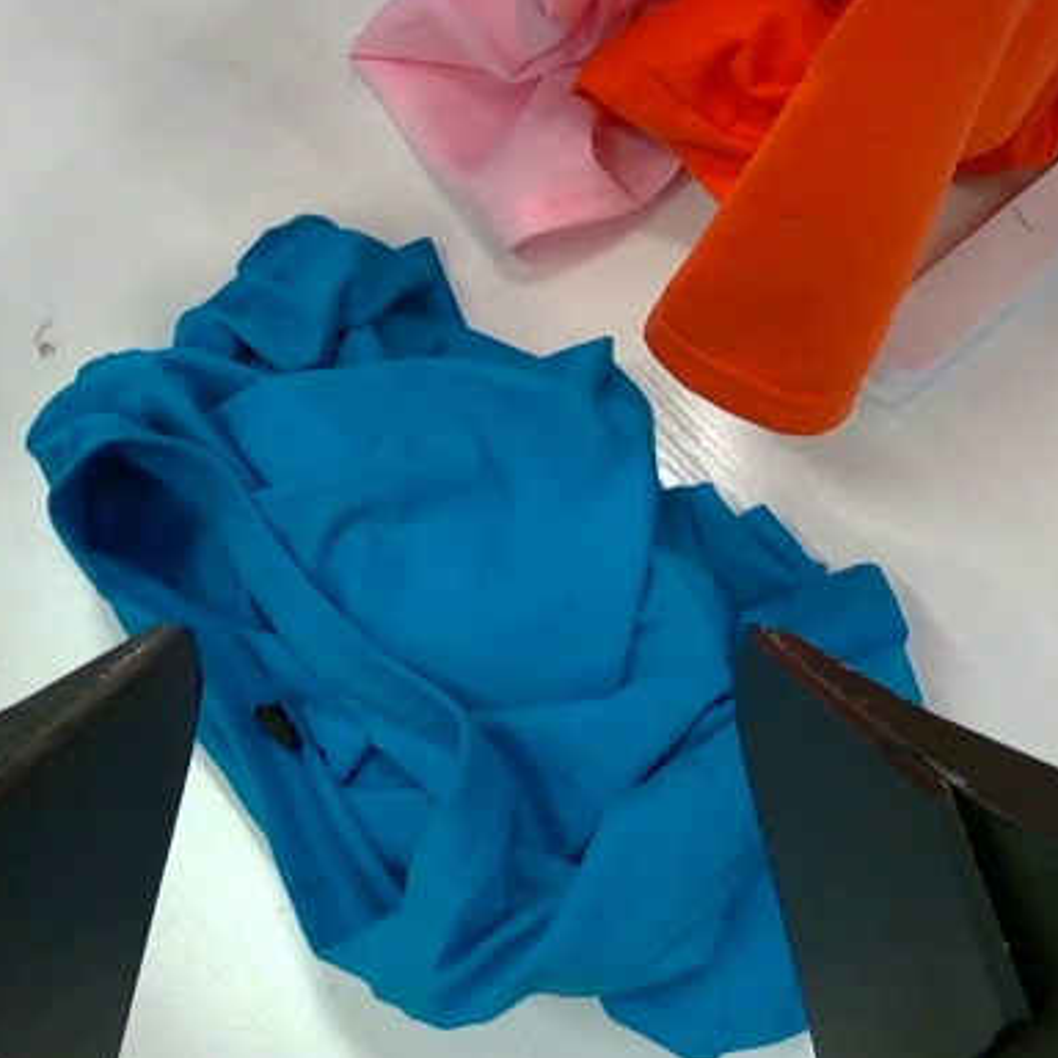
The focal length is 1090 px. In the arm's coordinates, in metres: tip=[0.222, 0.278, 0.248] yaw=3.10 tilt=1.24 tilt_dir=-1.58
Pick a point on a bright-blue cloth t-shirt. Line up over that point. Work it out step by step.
Bright-blue cloth t-shirt: at (431, 563)
Where the gripper would land: (542, 805)
Gap right in the image ≈ -0.035 m
Gap up in the image ≈ 0.079 m
Image right, in the arm's axes = (cos(yaw), sin(yaw)) = (cos(3.10), sin(3.10)) = (-0.999, 0.042)
Image up, in the arm's axes = (-sin(yaw), cos(yaw)) = (-0.042, -0.999)
Move = gap right × image right + gap up × image up = -0.035 × (-0.999, 0.042) + 0.079 × (-0.042, -0.999) = (0.032, -0.080) m
Goal = tip + move = (0.222, 0.278) + (0.032, -0.080) = (0.254, 0.198) m
Length of the move = √(0.032² + (-0.080)²) = 0.086 m
Lined up before the move (within 0.02 m)? 0.086 ≥ 0.02, so no
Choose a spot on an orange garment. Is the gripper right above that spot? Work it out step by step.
Orange garment: at (927, 48)
Where the gripper would land: (542, 805)
Gap right in the image ≈ 0.092 m
Gap up in the image ≈ 0.131 m
Image right, in the arm's axes = (cos(yaw), sin(yaw)) = (cos(3.10), sin(3.10)) = (-0.999, 0.042)
Image up, in the arm's axes = (-sin(yaw), cos(yaw)) = (-0.042, -0.999)
Move = gap right × image right + gap up × image up = 0.092 × (-0.999, 0.042) + 0.131 × (-0.042, -0.999) = (-0.097, -0.127) m
Goal = tip + move = (0.222, 0.278) + (-0.097, -0.127) = (0.125, 0.151) m
Length of the move = √((-0.097)² + (-0.127)²) = 0.160 m
Lined up (within 0.02 m)? 0.160 ≥ 0.02, so no
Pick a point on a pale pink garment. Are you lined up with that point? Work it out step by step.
Pale pink garment: at (475, 53)
Where the gripper would land: (542, 805)
Gap right in the image ≈ -0.021 m
Gap up in the image ≈ 0.318 m
Image right, in the arm's axes = (cos(yaw), sin(yaw)) = (cos(3.10), sin(3.10)) = (-0.999, 0.042)
Image up, in the arm's axes = (-sin(yaw), cos(yaw)) = (-0.042, -0.999)
Move = gap right × image right + gap up × image up = -0.021 × (-0.999, 0.042) + 0.318 × (-0.042, -0.999) = (0.008, -0.319) m
Goal = tip + move = (0.222, 0.278) + (0.008, -0.319) = (0.230, -0.041) m
Length of the move = √(0.008² + (-0.319)²) = 0.319 m
Lined up (within 0.02 m)? 0.319 ≥ 0.02, so no
